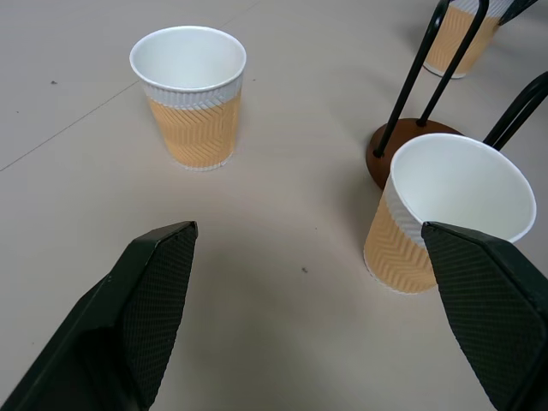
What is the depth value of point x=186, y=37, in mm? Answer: around 243mm
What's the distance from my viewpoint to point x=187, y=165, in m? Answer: around 0.273m
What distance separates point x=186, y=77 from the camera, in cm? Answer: around 25.8cm
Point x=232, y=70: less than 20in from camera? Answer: yes
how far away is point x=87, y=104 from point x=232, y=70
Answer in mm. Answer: around 163mm
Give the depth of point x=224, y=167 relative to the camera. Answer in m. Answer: around 0.281m
